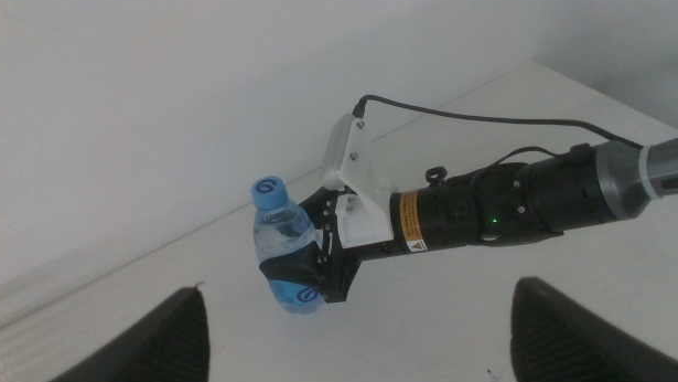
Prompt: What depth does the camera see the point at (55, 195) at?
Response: The picture puts the point at (55, 195) at a depth of 52.9 cm.

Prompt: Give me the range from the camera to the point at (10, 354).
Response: Along the camera's viewing axis, the point at (10, 354) is 55.7 cm out.

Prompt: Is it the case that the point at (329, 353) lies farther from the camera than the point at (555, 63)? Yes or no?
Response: No

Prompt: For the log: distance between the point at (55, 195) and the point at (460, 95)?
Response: The actual distance between the point at (55, 195) and the point at (460, 95) is close to 59.7 cm.

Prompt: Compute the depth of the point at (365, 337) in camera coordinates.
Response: The point at (365, 337) lies at roughly 52.3 cm from the camera.

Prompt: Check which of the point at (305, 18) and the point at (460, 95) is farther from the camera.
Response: Measured from the camera, the farther of the point at (305, 18) and the point at (460, 95) is the point at (460, 95).

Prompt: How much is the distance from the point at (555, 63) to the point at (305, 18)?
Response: A string stretched from the point at (555, 63) to the point at (305, 18) would measure 56.5 cm.

